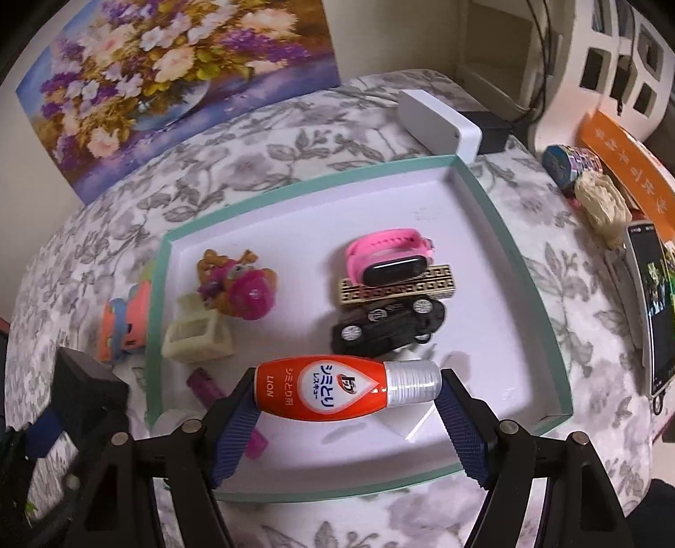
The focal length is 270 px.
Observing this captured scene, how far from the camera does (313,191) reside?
0.23 m

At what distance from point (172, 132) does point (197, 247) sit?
0.29 meters

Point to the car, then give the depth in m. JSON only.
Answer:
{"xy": [386, 326], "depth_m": 0.154}

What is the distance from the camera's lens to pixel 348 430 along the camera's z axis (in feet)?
0.51

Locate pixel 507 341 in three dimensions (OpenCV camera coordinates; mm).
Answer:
(122, 46, 164)

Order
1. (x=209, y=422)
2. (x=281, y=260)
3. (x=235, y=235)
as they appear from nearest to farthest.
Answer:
(x=209, y=422) < (x=281, y=260) < (x=235, y=235)

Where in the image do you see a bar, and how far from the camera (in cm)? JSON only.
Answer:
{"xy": [400, 289], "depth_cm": 17.9}

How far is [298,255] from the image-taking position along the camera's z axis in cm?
22.4

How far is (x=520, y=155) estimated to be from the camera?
25.3 cm

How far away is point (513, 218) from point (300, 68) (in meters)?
0.37

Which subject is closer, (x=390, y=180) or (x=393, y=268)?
(x=393, y=268)

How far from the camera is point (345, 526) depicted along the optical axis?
12.4 cm

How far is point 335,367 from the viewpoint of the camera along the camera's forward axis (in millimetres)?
100

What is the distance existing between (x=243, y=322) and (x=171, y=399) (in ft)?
0.31

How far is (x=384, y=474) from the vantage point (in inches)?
5.44

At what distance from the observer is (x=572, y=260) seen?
0.604 feet

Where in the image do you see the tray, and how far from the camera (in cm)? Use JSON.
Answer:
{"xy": [494, 217], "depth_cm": 18.7}

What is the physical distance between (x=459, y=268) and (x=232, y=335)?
185 millimetres

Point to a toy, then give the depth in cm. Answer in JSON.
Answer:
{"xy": [119, 318], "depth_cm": 21.6}

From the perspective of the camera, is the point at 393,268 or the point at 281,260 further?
the point at 281,260

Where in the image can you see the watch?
[386, 256]

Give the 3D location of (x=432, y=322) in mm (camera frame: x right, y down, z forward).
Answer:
(57, 28, 154)
